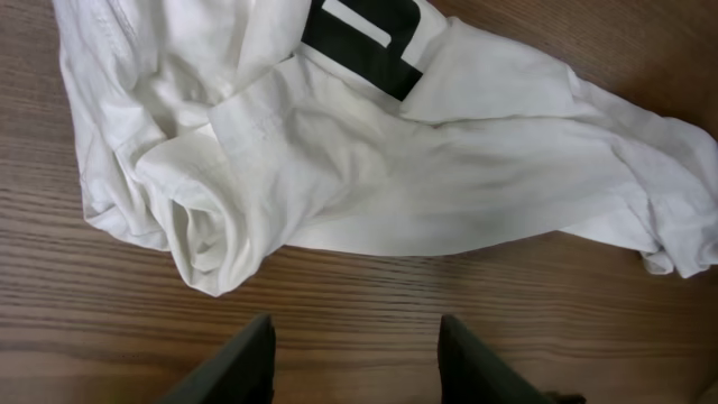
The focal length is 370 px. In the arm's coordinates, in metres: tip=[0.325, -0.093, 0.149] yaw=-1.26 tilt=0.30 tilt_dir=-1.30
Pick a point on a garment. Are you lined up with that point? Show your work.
Garment: at (342, 125)
Where the gripper would land: (296, 177)
Gap right in the picture ≈ 0.032 m
Gap up in the picture ≈ 0.018 m
Picture right, in the arm's axes = (cos(yaw), sin(yaw)) = (cos(-1.26), sin(-1.26)) = (0.306, -0.952)
Picture up, in the arm's axes = (-sin(yaw), cos(yaw)) = (0.952, 0.306)
Move = gap right · picture right + gap up · picture up = 0.032 · (0.306, -0.952) + 0.018 · (0.952, 0.306) = (0.027, -0.025) m
New position = tip + move = (0.325, -0.093) + (0.027, -0.025) = (0.352, -0.118) m
Distance to move = √(0.027² + (-0.025)²) = 0.037 m
Lined up (within 0.02 m)? 0.037 ≥ 0.02, so no
